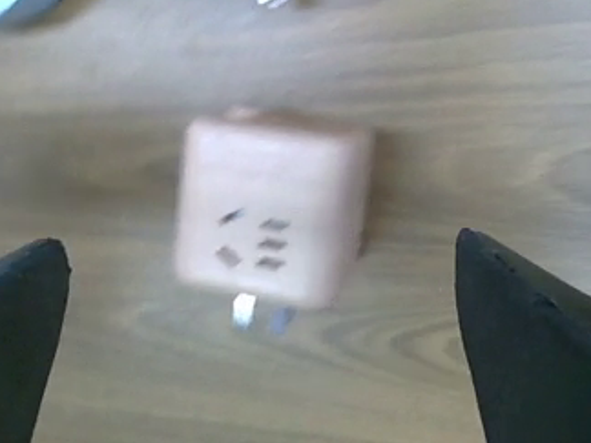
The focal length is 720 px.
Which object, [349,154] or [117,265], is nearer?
[349,154]

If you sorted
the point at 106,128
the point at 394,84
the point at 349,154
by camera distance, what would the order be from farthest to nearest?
the point at 106,128, the point at 394,84, the point at 349,154

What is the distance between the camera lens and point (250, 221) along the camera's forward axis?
9.13 inches

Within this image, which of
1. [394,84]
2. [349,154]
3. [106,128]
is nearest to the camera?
[349,154]

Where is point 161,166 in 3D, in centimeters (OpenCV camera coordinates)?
(-5.6, -2.3, 29.8)

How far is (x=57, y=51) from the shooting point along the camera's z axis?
0.298 meters

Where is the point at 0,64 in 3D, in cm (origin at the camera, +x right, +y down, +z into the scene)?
(-12.8, -6.8, 30.5)

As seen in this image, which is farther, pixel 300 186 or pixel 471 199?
pixel 471 199

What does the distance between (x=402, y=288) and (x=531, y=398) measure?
0.584 ft

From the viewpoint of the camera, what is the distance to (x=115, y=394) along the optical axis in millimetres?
324

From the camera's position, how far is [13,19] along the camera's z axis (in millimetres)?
281

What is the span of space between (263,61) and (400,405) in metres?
0.148

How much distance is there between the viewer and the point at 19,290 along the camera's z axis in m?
0.124

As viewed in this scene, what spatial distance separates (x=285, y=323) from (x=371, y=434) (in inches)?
2.32

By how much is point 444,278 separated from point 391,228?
2.8cm

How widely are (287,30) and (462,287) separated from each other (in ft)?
0.521

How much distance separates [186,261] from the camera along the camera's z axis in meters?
0.242

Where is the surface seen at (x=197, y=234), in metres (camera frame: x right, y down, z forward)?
(-0.032, 0.004, 0.238)

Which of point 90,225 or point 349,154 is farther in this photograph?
point 90,225

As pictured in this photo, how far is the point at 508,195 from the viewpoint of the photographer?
26.9 cm

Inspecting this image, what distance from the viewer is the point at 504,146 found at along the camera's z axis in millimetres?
266

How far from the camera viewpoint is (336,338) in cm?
29.6

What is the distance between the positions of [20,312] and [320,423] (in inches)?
7.89
